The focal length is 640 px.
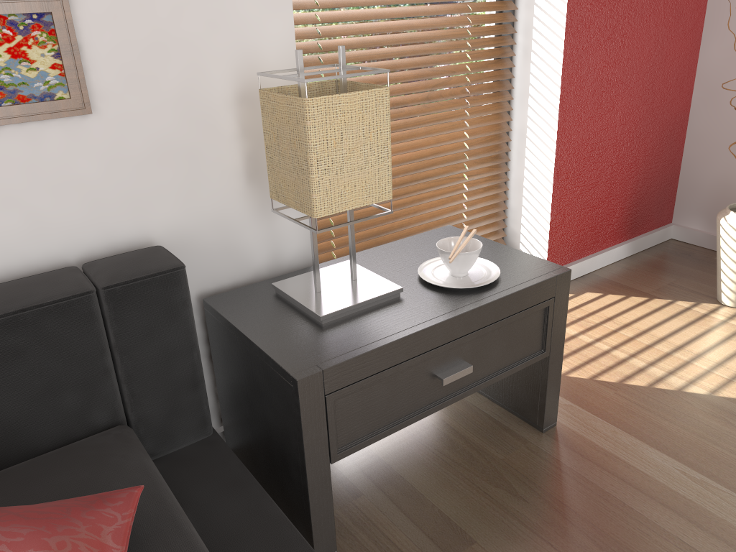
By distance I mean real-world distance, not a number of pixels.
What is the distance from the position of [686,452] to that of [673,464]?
60mm

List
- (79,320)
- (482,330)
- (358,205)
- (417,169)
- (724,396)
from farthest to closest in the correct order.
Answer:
(417,169), (724,396), (482,330), (358,205), (79,320)

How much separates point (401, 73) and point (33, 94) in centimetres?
107

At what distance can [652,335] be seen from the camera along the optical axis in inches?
77.4

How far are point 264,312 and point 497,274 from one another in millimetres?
501

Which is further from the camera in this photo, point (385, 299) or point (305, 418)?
point (385, 299)

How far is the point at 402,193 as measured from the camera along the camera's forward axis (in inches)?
78.9

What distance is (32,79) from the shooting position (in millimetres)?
1078

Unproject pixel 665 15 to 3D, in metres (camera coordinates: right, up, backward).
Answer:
(1.04, 0.91, -2.22)

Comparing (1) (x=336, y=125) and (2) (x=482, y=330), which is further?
(2) (x=482, y=330)

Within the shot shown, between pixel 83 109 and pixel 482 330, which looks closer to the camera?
pixel 83 109

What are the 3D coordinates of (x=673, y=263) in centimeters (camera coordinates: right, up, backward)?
(118, 5, -246)

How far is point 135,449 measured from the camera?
1079 mm

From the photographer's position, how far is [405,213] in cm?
204

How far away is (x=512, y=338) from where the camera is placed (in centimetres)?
137

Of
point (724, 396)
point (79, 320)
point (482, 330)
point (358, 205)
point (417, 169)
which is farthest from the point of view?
point (417, 169)

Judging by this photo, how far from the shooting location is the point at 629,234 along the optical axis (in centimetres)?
253

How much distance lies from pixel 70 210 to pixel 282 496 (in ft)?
2.24

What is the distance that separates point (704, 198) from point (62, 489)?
2.48 m

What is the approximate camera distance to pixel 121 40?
45.0 inches

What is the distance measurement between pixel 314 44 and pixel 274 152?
0.60 meters

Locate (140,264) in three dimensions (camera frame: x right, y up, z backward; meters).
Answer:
(-0.41, 0.02, -1.14)

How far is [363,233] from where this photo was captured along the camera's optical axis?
197 cm
